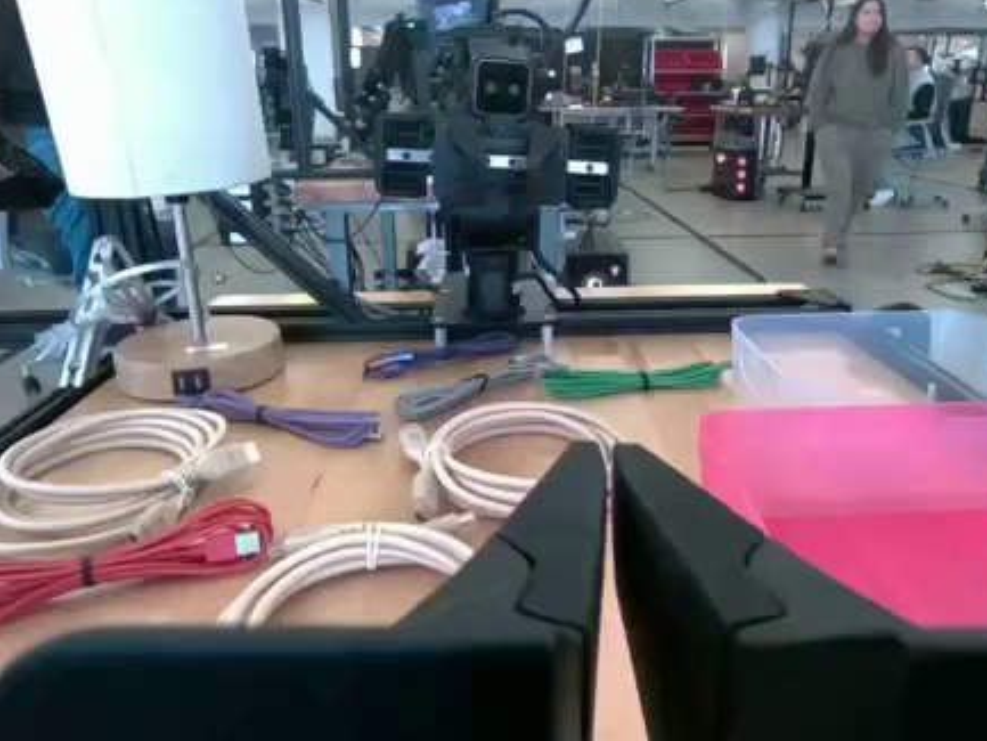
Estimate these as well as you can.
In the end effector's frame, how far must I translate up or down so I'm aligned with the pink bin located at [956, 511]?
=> Move 195 mm down.
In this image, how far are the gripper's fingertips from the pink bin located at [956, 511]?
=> Estimated at 426 mm.
